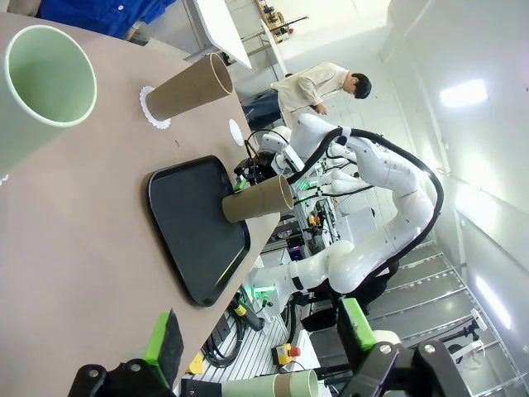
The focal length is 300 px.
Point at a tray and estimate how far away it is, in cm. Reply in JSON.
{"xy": [207, 247], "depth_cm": 59.5}
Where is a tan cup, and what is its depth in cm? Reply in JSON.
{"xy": [201, 84], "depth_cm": 49.5}
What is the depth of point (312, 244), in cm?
263.5
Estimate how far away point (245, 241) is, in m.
0.777
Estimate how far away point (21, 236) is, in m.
0.238
